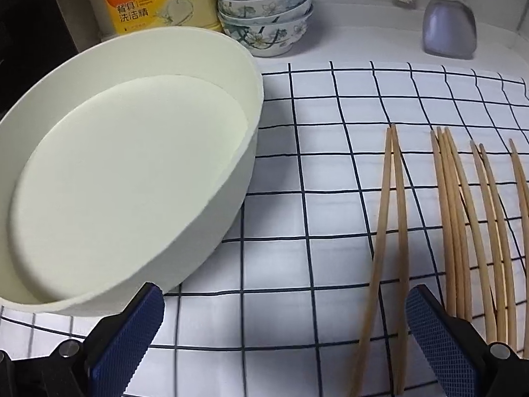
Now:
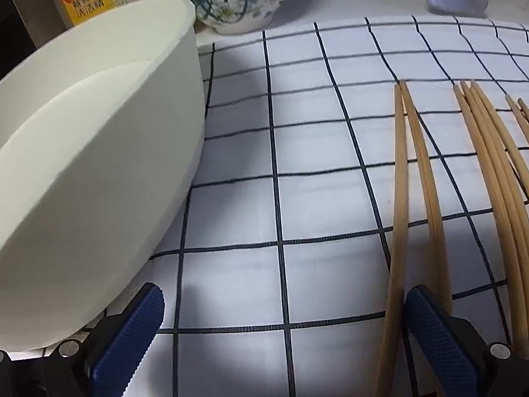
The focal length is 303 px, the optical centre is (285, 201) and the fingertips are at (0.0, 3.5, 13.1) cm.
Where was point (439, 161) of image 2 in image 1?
[410, 191]
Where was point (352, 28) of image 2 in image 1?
[360, 71]
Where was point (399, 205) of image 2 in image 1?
[381, 218]
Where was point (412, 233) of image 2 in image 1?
[388, 238]
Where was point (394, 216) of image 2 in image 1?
[378, 226]
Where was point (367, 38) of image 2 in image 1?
[370, 81]
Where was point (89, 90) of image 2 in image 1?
[138, 96]
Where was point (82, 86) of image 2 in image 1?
[129, 89]
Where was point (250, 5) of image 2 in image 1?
[279, 37]
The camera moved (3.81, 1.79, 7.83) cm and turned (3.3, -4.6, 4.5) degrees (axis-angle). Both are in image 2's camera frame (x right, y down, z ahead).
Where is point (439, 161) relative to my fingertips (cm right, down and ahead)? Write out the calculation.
Match in image 1: (410, 191)
Lens distortion: large, but it has little effect on this depth
Corrected for the turn = (410, 191) rotated by (-3.3, 4.6, -4.5) degrees = (439, 197)
Parallax in y = 197 - 161 = 36 px
Pixels from centre = 197 - 201 = -4 px
Depth = (focal length × move down - pixels from centre × move ahead) / parallax = (303 × 1.79 - (-4) × 7.83) / 36 = (542.37 - (-31.32)) / 36 = 573.69 / 36 = 15.9 cm
Right of the camera ≈ 8.9 cm
Down from the camera ≈ -2.3 cm
From the fingertips = (right, down, depth) - fingertips = (8.9, -2.3, 15.9) - (0.0, 3.5, 13.1) = (8.9, -5.8, 2.8) cm
Between the fingers? no
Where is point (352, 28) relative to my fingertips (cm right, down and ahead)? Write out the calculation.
Match in image 1: (360, 71)
Lens distortion: too large to triangulate
Depth ≈ 23.2 cm
Right of the camera ≈ 6.0 cm
Down from the camera ≈ -15.4 cm
From the fingertips = (right, down, depth) - fingertips = (6.0, -15.4, 23.2) - (0.0, 3.5, 13.1) = (6.0, -18.9, 10.1) cm
Between the fingers? no
